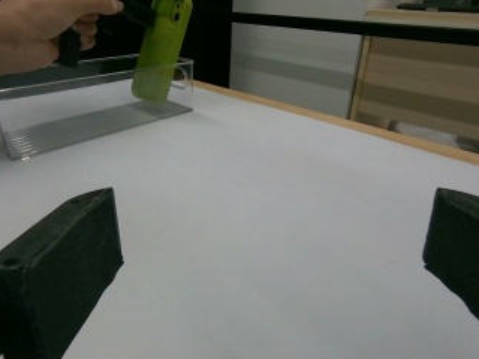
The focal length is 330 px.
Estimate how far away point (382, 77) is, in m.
1.41
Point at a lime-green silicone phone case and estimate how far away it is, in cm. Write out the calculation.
Location: (163, 36)
Endpoints: (142, 43), (178, 53)
Size in pixels = √((178 − 142)² + (53 − 43)²) = 37 px
True size ≈ 5.3 cm
Depth = focal length × true size / size in pixels = 330 × 5.3 / 37 = 47.3 cm
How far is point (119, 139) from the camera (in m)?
0.40
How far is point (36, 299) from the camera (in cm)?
5.9
